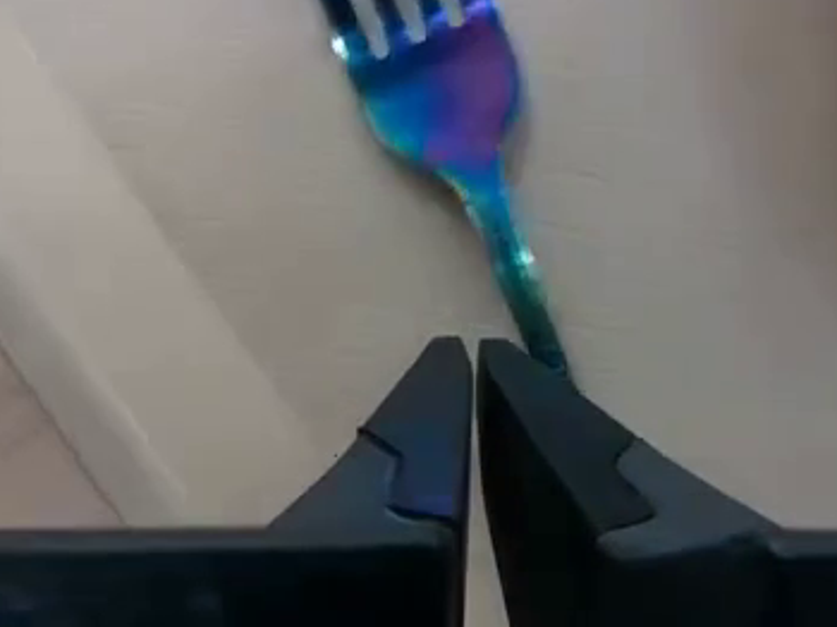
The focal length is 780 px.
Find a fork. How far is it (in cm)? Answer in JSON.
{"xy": [438, 82], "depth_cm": 12.1}
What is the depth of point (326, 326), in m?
0.121
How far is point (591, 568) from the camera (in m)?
0.058
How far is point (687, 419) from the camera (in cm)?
12.1
